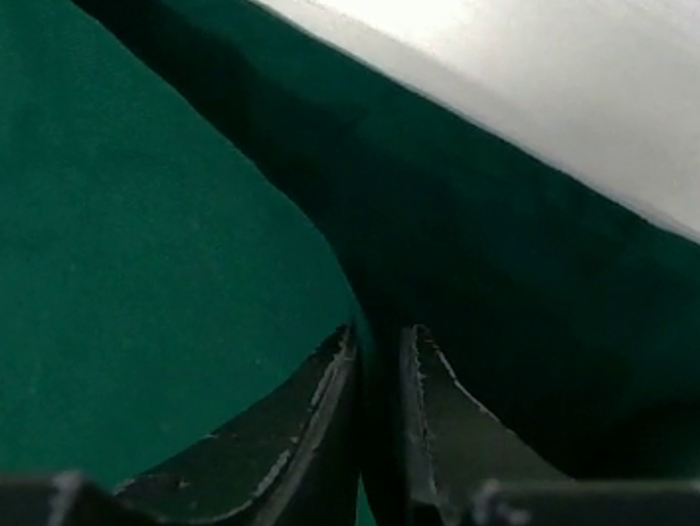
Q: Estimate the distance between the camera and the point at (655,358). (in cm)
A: about 18.2 centimeters
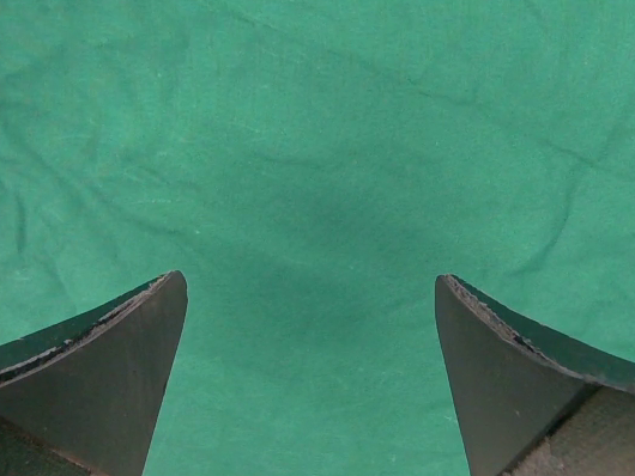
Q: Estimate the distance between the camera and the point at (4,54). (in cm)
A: about 25.8 centimeters
